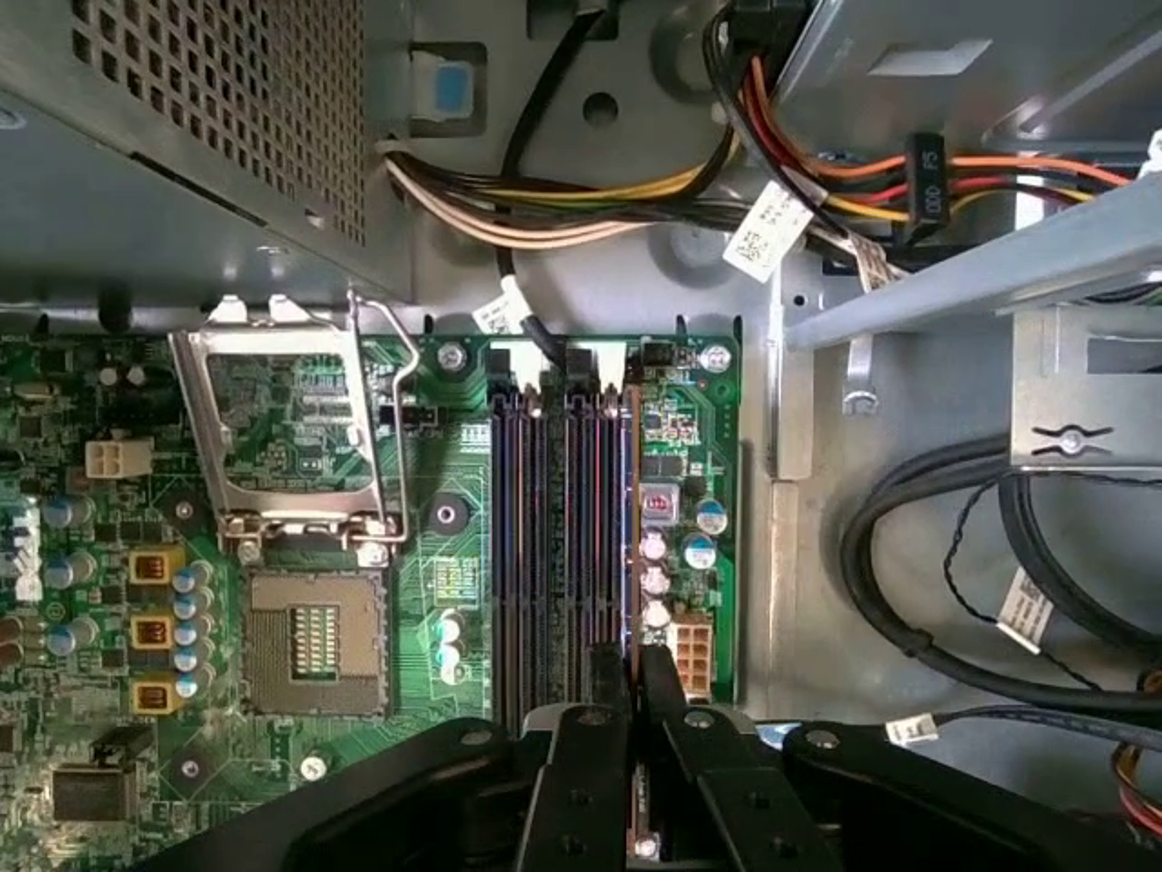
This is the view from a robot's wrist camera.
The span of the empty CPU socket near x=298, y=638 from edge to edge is 3.9 centimetres.
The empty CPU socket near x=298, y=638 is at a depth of 20.3 centimetres.
